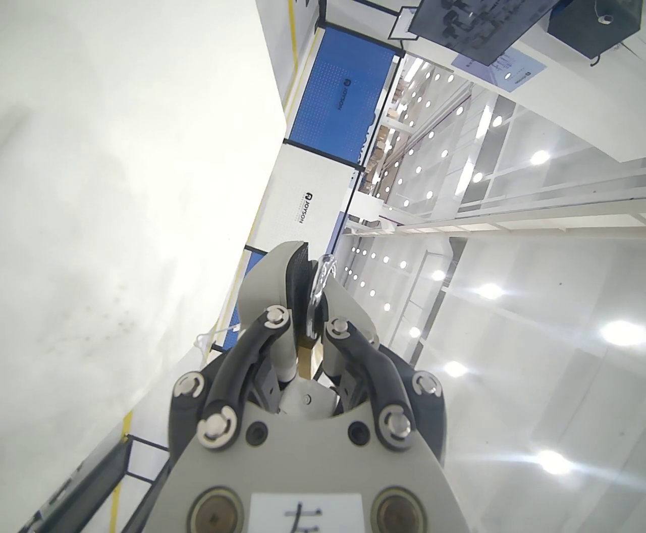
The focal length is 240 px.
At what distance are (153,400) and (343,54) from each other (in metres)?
4.060

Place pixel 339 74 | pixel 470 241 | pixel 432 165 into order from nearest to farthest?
1. pixel 339 74
2. pixel 470 241
3. pixel 432 165

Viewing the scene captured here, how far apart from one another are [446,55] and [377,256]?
4970 millimetres

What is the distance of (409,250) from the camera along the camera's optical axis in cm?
606.3

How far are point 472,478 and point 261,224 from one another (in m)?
6.102

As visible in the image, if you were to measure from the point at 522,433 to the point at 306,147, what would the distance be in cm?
588.0

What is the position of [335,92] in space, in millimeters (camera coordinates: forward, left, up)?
(2756, -248, 2036)

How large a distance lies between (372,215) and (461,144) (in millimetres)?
2339

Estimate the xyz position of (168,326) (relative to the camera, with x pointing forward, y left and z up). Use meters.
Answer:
(0.381, 0.235, -0.097)

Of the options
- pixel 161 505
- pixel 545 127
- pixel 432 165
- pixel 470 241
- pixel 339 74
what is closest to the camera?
pixel 161 505

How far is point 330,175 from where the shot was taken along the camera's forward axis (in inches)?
115.91

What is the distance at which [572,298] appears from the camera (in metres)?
3.726

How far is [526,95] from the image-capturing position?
95.83 inches

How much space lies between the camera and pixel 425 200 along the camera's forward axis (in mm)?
5739

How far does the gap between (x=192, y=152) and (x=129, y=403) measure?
1.236 ft

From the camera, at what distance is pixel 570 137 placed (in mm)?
3372

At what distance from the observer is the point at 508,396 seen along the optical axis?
4190mm

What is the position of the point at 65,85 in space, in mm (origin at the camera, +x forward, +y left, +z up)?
(117, 137, 99)

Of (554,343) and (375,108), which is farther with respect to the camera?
(554,343)

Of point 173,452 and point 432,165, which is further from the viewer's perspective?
point 432,165

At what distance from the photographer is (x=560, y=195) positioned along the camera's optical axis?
3575 mm

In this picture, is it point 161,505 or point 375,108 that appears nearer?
point 161,505

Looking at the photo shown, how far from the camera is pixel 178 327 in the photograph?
1.393 ft
